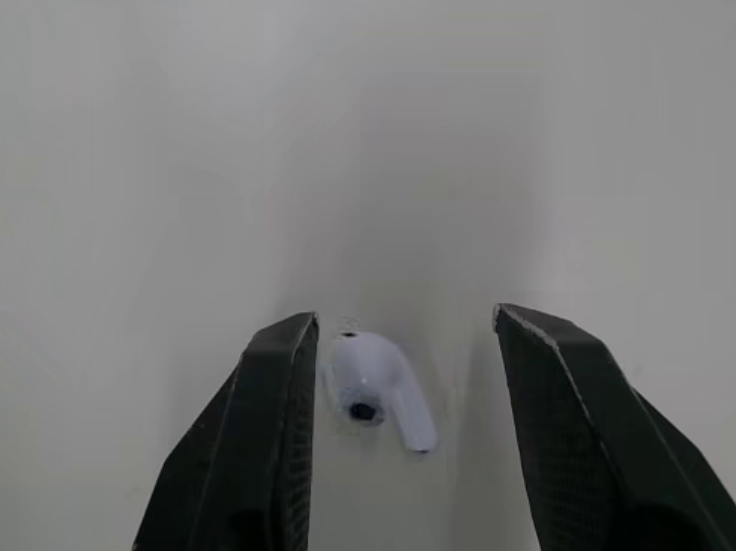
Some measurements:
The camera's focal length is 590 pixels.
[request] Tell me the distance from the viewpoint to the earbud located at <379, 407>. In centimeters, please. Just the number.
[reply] 10.7
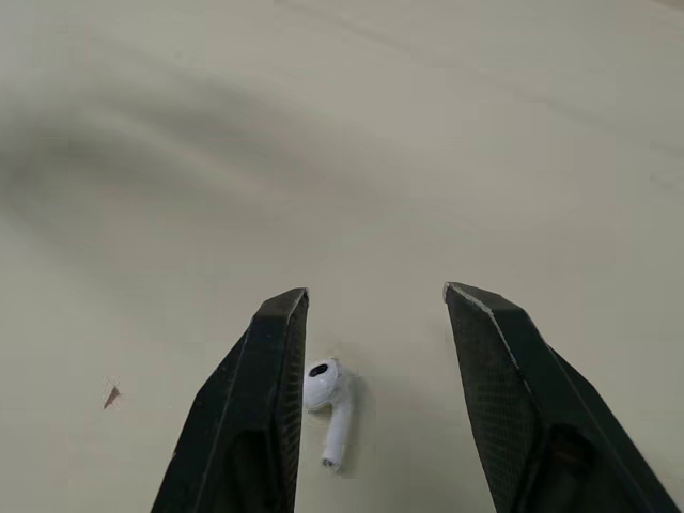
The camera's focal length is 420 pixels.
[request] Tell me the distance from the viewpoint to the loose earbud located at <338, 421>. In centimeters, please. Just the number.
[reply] 11.5
